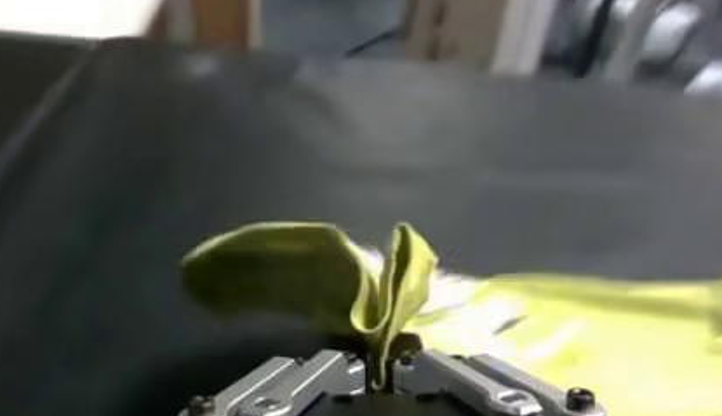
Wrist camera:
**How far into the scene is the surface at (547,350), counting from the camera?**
The surface at (547,350) sits about 31.2 cm away.

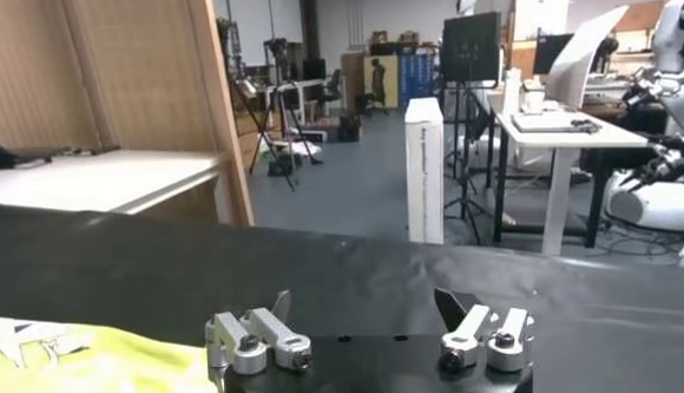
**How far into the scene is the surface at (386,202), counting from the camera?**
The surface at (386,202) sits about 304.6 cm away.

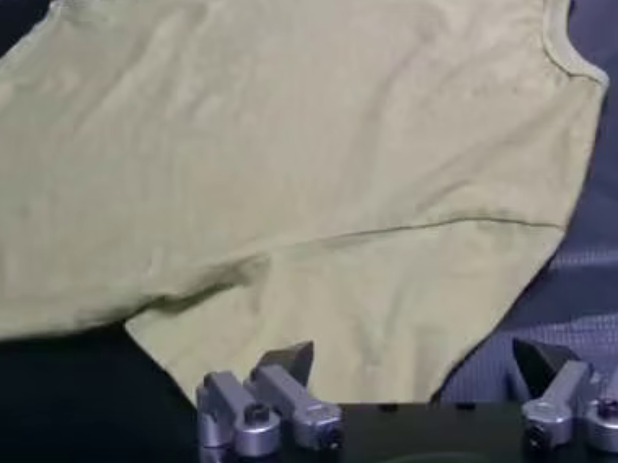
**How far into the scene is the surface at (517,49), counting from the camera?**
The surface at (517,49) sits about 37.5 cm away.

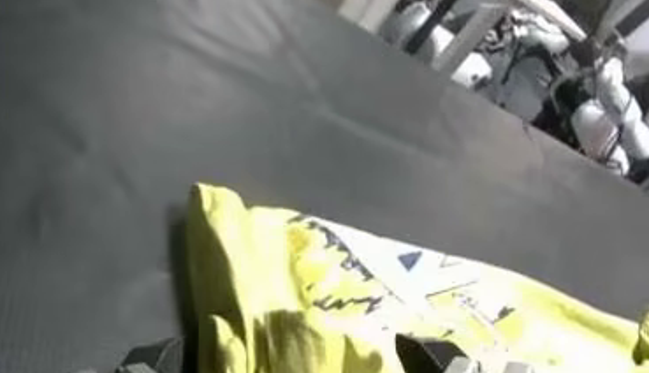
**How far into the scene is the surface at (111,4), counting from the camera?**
The surface at (111,4) sits about 36.0 cm away.

